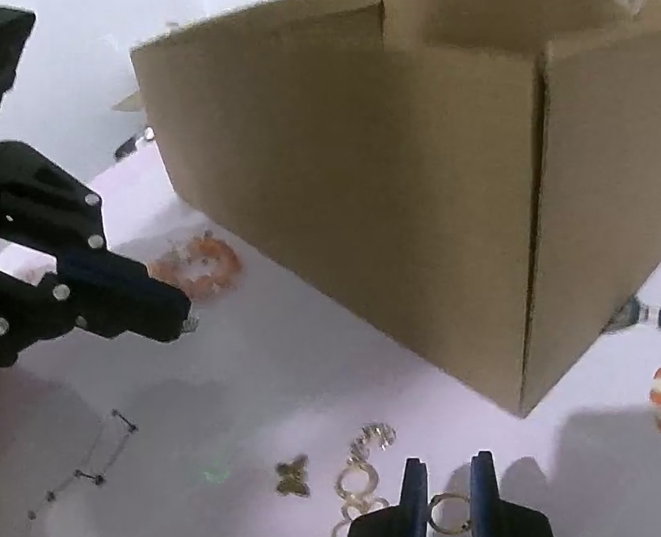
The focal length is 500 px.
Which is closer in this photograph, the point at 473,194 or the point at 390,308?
the point at 473,194

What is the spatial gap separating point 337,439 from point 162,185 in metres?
0.295

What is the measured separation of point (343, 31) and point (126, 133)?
141.8cm

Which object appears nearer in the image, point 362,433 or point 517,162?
point 517,162

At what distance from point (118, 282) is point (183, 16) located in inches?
66.39

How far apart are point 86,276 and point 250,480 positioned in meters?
0.098

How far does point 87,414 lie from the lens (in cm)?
19.9

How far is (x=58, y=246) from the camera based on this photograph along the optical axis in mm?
191

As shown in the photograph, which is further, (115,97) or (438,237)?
(115,97)

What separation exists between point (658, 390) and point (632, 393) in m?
0.011

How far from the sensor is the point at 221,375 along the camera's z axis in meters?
0.198

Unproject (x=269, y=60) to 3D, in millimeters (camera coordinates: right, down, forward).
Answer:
(-23, -68, 153)

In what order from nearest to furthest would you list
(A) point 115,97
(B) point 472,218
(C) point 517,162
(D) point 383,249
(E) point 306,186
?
(C) point 517,162 < (B) point 472,218 < (D) point 383,249 < (E) point 306,186 < (A) point 115,97

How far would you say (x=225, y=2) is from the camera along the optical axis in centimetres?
148.3

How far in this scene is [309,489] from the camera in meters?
0.146

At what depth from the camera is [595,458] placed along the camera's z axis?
0.129 m

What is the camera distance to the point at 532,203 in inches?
3.94

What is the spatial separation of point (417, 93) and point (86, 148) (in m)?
1.694

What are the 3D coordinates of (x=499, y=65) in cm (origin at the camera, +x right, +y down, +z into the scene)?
(3.1, -4.1, 8.8)

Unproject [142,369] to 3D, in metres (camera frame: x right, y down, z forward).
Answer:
(-0.087, 0.042, 0.213)

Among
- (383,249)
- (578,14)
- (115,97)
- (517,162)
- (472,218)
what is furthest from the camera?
(115,97)

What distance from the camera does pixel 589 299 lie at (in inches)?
5.65

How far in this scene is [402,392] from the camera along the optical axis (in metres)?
0.169
